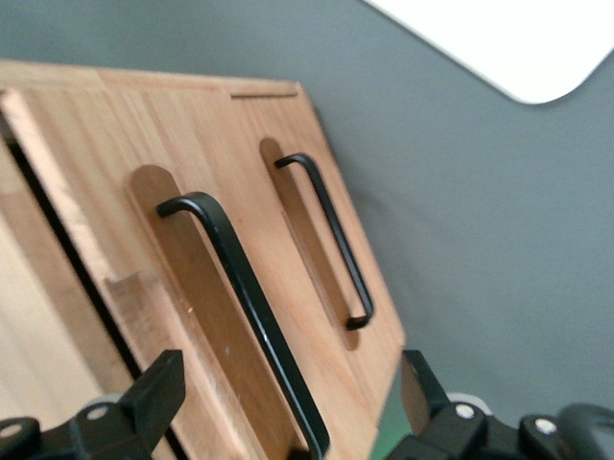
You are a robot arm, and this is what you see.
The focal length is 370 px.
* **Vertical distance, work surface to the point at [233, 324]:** 26.6 cm.
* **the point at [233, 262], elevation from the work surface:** 27.2 cm.
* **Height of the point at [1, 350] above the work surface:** 34.4 cm.
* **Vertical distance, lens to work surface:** 40.9 cm.
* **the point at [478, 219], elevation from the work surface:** 0.0 cm.
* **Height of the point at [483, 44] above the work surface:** 0.0 cm.
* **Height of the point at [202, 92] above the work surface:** 18.4 cm.
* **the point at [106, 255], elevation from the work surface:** 31.0 cm.
